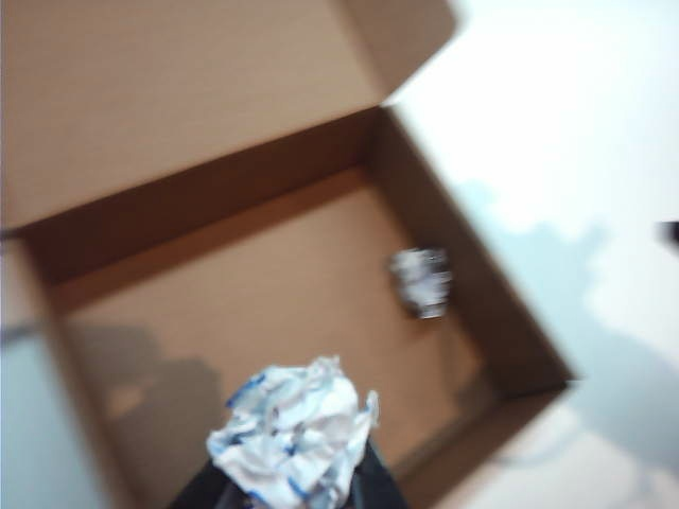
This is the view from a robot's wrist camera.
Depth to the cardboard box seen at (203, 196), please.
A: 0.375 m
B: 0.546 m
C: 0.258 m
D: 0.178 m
C: 0.258 m
